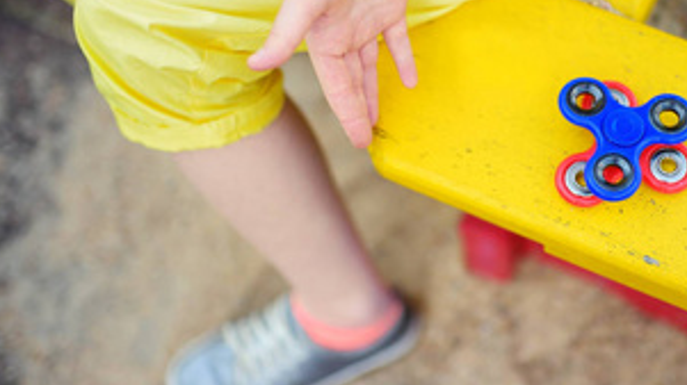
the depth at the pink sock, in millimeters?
The distance from the camera to the pink sock is 773 mm.
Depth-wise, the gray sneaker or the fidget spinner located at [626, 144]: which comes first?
From the camera's viewpoint, the closer of the gray sneaker and the fidget spinner located at [626, 144] is the fidget spinner.
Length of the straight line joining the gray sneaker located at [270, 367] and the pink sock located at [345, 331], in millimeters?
Taking depth into account, the gray sneaker located at [270, 367] and the pink sock located at [345, 331] are 72 mm apart.
